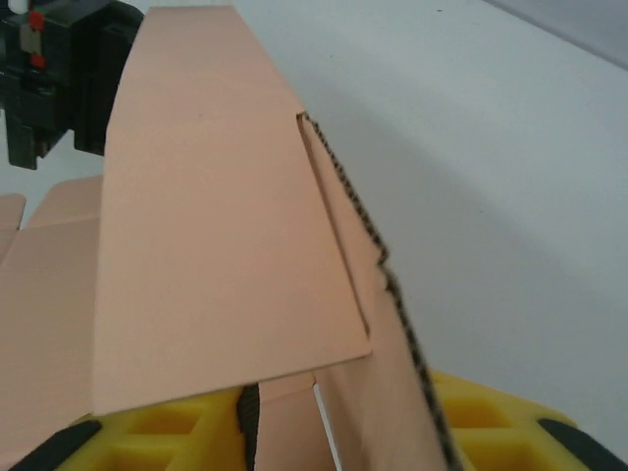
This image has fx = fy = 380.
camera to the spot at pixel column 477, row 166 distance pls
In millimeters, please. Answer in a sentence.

Seen from the camera, the spot at pixel column 477, row 166 lies at a depth of 330 millimeters.

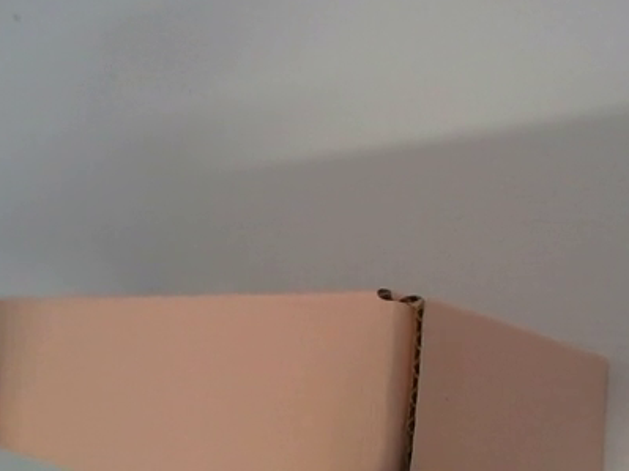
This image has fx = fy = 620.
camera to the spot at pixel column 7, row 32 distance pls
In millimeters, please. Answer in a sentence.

Seen from the camera, the spot at pixel column 7, row 32 lies at a depth of 570 millimeters.

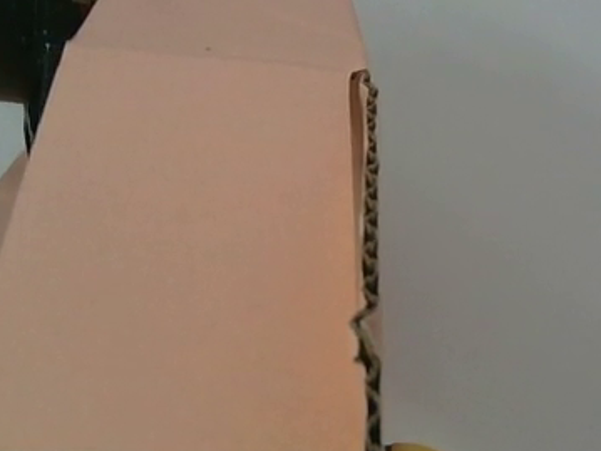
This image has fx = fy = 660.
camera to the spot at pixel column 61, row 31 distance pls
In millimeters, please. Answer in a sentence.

Seen from the camera, the spot at pixel column 61, row 31 lies at a depth of 165 millimeters.

